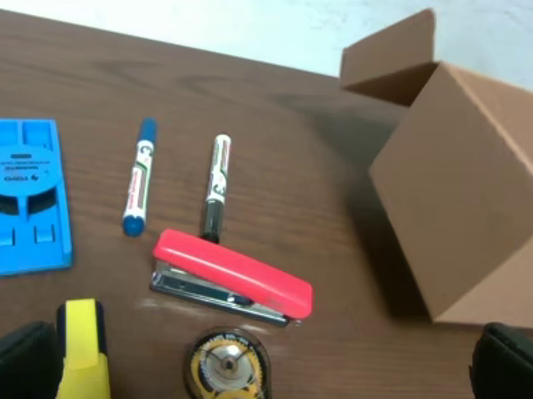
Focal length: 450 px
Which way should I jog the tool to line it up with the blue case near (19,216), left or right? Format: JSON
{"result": "left"}

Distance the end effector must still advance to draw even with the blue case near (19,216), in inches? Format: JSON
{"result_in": 7.0}

